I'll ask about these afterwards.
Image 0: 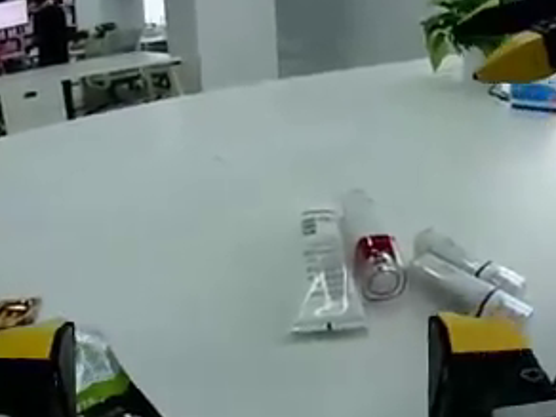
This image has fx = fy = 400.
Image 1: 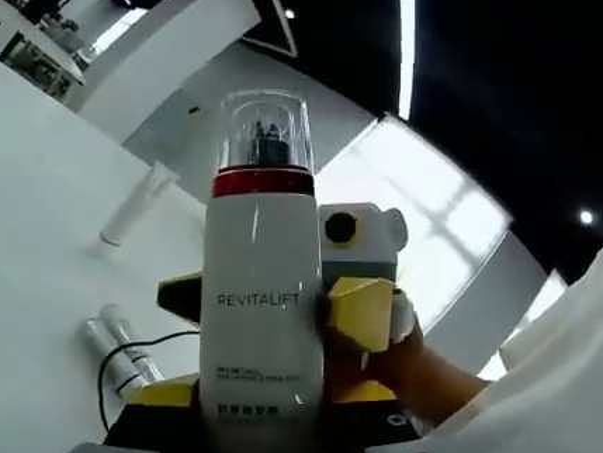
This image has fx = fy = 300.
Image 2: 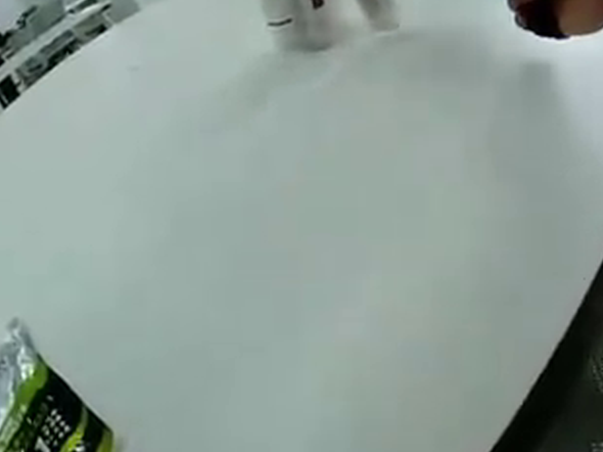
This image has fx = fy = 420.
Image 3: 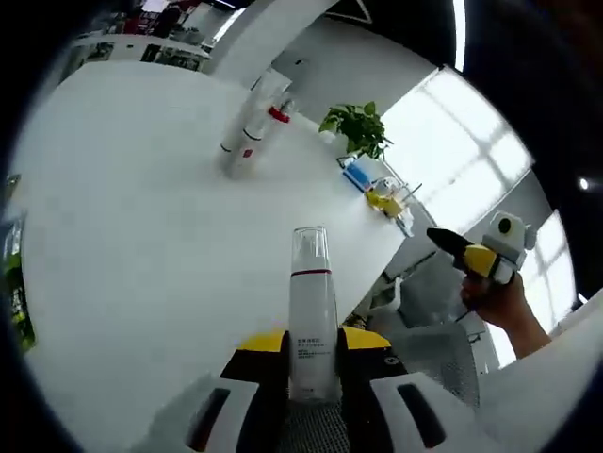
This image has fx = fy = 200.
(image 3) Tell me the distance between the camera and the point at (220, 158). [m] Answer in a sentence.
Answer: Its depth is about 0.30 metres.
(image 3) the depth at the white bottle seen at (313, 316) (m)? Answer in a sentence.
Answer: The depth is 0.10 metres.
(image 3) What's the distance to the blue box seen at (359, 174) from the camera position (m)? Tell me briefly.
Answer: Around 0.87 metres.
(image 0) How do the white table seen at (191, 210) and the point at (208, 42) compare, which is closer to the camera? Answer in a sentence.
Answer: The closer one is the white table seen at (191, 210).
